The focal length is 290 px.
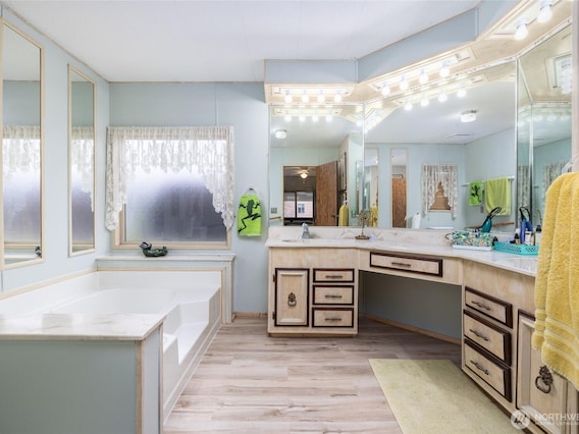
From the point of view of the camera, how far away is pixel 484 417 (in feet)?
5.49

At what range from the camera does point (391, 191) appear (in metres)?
2.89

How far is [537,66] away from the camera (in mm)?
2066

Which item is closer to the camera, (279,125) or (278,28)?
(278,28)

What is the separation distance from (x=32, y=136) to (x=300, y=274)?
7.74 feet

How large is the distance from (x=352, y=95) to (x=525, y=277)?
2.19 m

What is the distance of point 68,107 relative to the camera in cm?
247

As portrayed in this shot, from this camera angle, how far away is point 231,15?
2.09 metres

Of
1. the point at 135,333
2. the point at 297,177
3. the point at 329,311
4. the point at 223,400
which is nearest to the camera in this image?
the point at 135,333

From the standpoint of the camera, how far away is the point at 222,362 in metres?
2.18

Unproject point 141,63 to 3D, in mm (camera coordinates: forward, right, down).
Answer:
(2731, -1428, -1475)

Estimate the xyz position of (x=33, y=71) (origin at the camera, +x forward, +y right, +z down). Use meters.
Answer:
(2.11, -1.93, -1.10)

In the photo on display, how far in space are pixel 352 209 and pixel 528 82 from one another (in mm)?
1656

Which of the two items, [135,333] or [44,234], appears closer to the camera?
[135,333]

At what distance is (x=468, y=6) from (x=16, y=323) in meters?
3.16

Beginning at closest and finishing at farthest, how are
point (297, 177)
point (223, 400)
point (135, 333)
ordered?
point (135, 333), point (223, 400), point (297, 177)

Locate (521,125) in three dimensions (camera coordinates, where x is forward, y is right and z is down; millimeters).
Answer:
(2175, 1678, -663)

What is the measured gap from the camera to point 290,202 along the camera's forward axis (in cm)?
313

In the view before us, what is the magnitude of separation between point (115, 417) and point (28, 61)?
8.22ft

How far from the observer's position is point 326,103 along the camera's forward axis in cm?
308

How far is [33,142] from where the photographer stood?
2.10 meters

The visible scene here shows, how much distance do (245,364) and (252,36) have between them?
8.43 feet

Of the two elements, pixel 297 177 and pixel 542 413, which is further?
pixel 297 177
